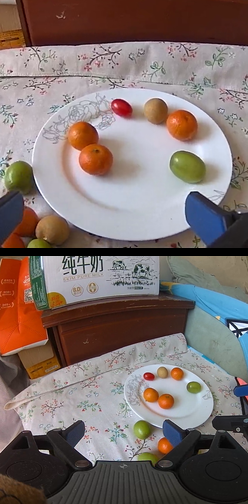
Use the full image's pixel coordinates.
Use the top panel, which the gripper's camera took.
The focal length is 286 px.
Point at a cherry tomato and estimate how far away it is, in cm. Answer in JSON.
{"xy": [121, 107], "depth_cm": 32.8}
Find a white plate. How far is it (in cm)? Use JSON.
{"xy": [135, 215], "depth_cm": 23.7}
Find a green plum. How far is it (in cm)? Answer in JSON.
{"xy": [188, 166], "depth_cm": 25.2}
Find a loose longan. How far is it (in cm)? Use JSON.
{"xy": [53, 229], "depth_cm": 21.6}
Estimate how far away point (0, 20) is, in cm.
54.8
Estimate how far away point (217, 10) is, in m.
0.354
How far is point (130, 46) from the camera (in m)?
0.390
